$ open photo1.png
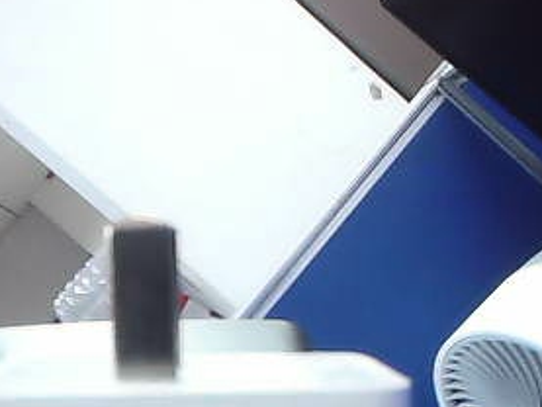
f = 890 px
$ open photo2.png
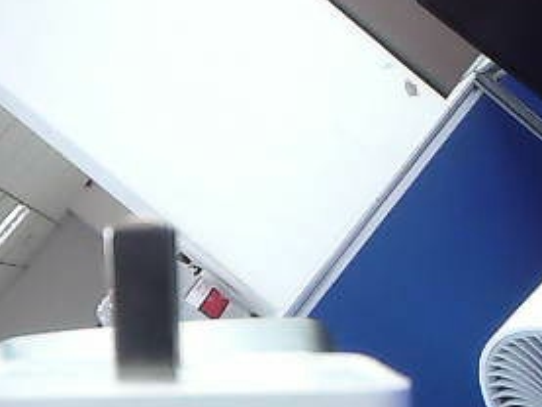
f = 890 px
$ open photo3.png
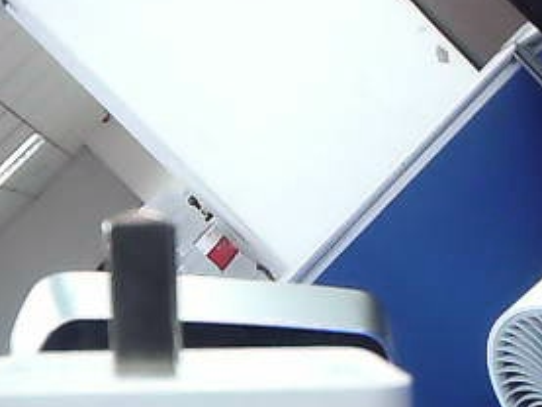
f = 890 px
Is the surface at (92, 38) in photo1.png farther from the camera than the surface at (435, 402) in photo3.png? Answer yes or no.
yes
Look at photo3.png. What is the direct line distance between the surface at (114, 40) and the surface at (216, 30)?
19cm
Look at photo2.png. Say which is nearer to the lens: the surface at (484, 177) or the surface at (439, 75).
the surface at (484, 177)
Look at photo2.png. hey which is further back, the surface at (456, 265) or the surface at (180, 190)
the surface at (180, 190)
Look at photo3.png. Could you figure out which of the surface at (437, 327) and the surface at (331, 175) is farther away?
the surface at (331, 175)
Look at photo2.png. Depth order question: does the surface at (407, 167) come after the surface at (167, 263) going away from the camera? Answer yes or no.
yes
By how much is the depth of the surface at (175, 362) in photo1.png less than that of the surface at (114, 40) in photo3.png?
154cm
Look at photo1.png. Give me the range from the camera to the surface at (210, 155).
166cm
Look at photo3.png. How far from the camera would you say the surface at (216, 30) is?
166cm
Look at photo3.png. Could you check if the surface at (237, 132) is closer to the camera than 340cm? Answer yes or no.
yes
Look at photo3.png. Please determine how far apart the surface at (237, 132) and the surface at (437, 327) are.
96cm
